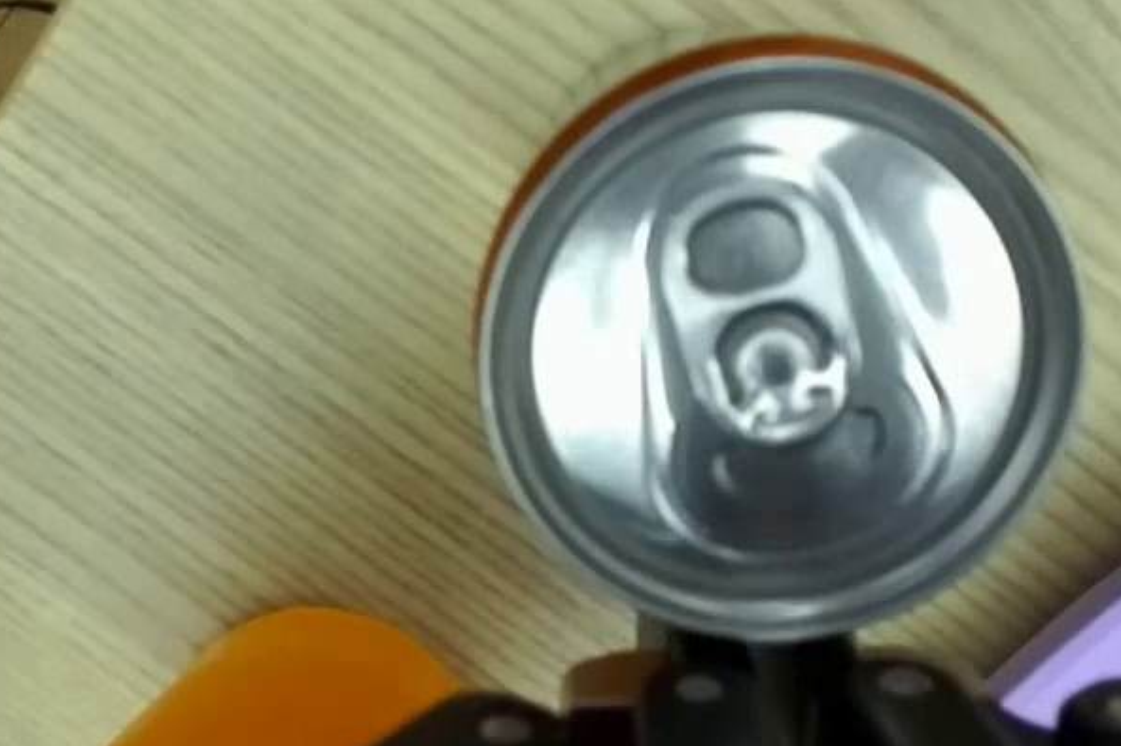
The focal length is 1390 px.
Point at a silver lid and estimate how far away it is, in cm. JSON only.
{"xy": [783, 340], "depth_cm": 12.9}
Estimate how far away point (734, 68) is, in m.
0.124
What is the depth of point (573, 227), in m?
0.129
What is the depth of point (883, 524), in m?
0.132
